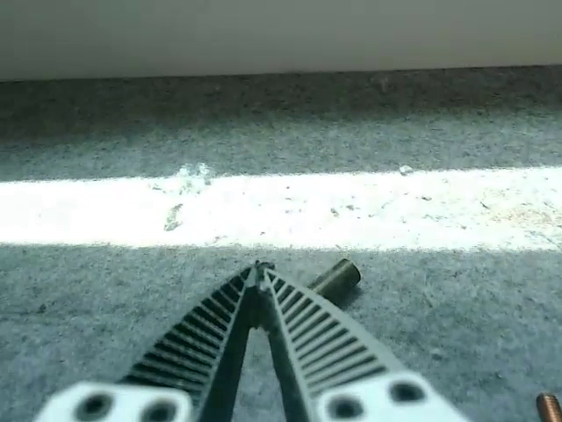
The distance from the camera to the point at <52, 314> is 0.239 m.
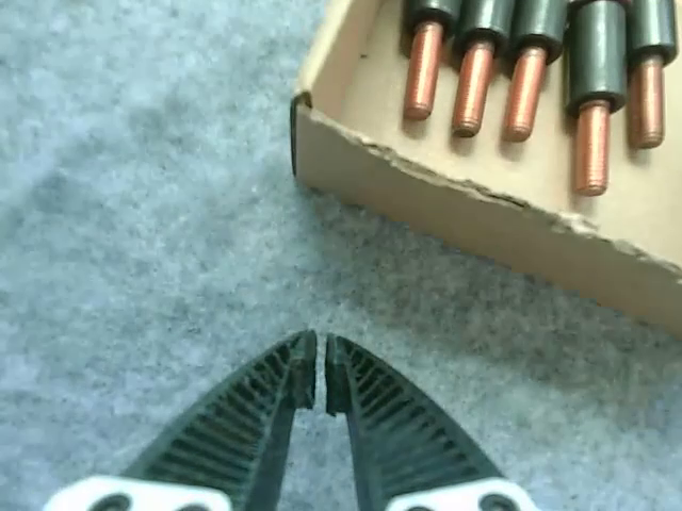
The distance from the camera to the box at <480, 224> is 0.125 m.
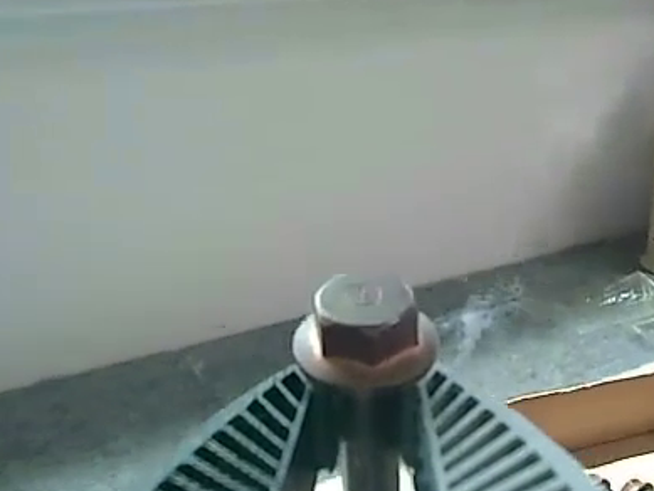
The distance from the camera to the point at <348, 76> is 0.532 m.
